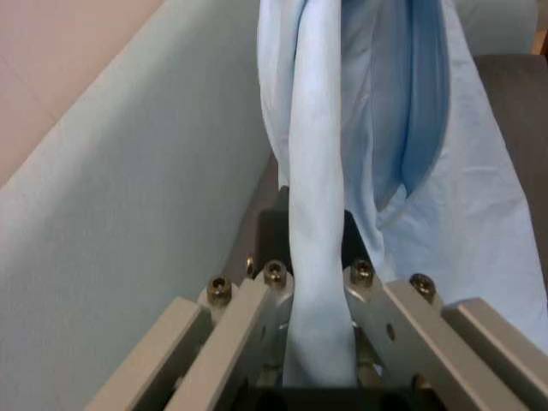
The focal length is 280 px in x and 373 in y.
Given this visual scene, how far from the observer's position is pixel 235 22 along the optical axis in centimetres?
68.0

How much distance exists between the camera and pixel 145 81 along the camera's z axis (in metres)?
0.523

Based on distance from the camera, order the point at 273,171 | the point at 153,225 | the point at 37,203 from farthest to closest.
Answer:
the point at 273,171
the point at 153,225
the point at 37,203

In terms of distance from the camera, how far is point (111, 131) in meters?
0.476

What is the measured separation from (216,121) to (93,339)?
16.22 inches

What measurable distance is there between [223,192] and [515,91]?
0.701 meters

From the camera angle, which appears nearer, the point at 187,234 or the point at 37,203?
the point at 37,203

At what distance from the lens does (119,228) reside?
1.612 ft

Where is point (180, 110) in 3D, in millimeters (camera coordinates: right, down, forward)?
(-193, -150, 580)

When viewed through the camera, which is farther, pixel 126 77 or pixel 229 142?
pixel 229 142

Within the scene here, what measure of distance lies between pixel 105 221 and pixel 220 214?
0.917 feet

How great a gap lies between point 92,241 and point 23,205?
0.095 meters

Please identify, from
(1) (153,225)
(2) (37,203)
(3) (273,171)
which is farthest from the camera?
(3) (273,171)

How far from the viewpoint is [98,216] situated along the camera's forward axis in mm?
458

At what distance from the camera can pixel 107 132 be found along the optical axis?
47.1 centimetres

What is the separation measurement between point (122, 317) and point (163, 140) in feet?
0.860

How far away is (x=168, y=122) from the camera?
560mm

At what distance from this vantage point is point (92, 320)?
0.464 metres

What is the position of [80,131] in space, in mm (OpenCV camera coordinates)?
(-309, -91, 445)

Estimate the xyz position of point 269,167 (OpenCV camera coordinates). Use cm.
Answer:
(-0.9, -8.8, 83.7)

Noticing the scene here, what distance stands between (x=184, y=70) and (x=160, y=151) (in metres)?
0.141

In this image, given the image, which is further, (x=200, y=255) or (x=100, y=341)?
(x=200, y=255)

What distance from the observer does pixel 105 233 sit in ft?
1.545
